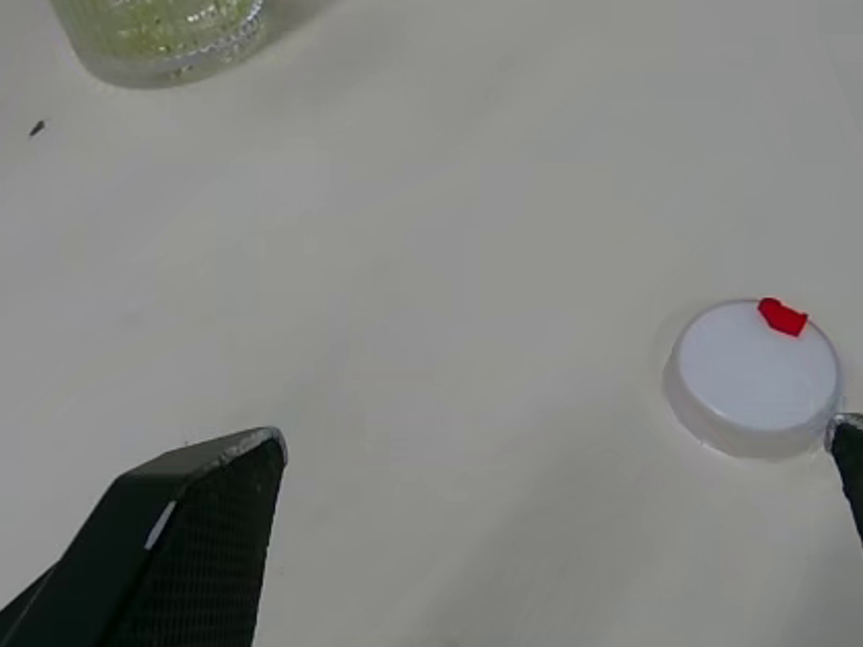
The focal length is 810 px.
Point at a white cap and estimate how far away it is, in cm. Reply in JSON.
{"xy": [753, 381], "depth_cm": 17.9}
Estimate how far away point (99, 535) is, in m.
0.066
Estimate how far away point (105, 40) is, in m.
0.256
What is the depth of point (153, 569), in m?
0.064
